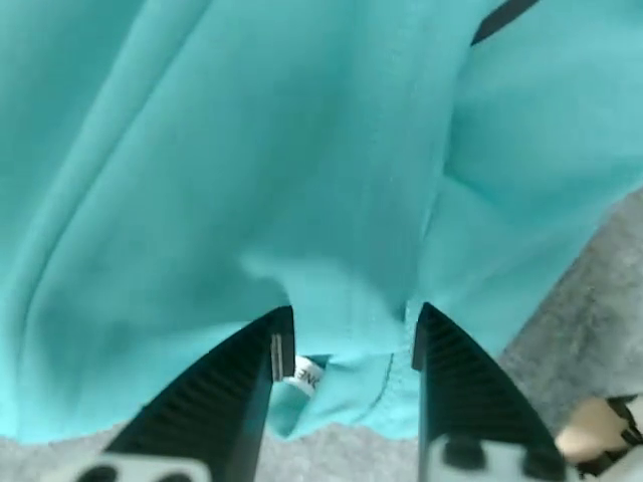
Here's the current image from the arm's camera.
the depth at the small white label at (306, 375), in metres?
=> 0.134 m.
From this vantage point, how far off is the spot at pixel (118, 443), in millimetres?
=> 79 mm.
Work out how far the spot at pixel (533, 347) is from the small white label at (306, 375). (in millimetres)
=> 83 mm.
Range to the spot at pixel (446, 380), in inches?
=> 3.8 in.
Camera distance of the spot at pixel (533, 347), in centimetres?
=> 16.0 cm.
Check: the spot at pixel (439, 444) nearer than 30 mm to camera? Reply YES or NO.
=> NO.
